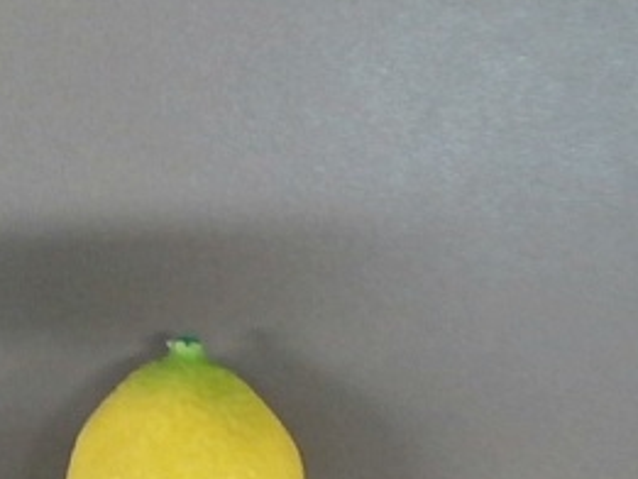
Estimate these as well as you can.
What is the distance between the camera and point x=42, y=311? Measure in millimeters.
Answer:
Approximately 255 mm
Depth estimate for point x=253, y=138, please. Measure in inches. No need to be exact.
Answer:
Approximately 10 in
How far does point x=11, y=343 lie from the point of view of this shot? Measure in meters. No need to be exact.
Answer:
Approximately 0.26 m
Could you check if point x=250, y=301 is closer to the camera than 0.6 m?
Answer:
Yes
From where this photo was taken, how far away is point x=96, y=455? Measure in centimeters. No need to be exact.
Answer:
Approximately 22 cm
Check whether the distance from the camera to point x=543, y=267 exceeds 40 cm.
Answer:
No
